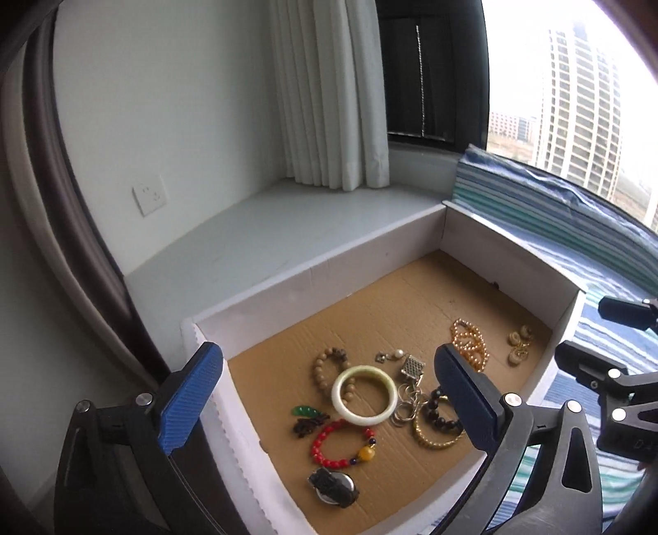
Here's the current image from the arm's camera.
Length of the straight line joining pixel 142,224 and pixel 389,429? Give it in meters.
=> 0.739m
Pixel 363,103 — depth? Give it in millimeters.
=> 594mm
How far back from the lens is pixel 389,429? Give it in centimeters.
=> 24.6cm
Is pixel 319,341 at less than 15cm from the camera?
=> no
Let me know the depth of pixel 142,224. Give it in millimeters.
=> 564mm
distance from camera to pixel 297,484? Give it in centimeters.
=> 20.5cm
